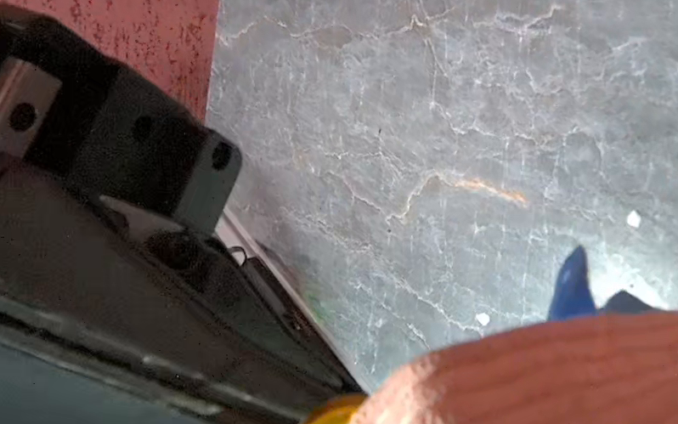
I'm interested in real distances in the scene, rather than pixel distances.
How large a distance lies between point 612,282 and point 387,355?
7.69 inches

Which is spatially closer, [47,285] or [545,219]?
[47,285]

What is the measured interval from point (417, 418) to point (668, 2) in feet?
0.760

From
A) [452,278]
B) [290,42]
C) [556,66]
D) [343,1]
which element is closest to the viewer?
[556,66]

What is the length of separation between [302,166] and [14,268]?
386 mm

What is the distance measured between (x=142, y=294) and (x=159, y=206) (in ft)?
0.179

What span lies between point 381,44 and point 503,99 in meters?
0.113

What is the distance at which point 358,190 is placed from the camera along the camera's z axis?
431 millimetres

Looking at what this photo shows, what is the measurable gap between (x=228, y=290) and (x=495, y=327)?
0.227m

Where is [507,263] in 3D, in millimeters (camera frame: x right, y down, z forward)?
(99, 27, 321)

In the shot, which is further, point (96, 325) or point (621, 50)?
point (621, 50)

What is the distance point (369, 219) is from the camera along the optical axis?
0.423m

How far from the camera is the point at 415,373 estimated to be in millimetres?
78

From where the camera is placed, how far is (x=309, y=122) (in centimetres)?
47.3

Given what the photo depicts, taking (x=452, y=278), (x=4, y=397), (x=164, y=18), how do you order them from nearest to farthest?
(x=4, y=397) < (x=452, y=278) < (x=164, y=18)

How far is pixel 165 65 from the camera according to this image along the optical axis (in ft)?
2.170

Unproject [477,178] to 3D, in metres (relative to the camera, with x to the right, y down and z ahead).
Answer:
(0.084, -0.020, 0.333)

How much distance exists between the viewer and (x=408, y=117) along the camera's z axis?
376 millimetres

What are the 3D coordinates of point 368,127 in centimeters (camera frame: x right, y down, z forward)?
(2.4, -5.8, 41.1)

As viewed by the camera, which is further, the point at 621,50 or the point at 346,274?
the point at 346,274

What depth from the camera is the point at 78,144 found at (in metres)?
0.139

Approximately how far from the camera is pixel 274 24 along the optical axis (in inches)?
19.76

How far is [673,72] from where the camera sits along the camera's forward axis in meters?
0.230
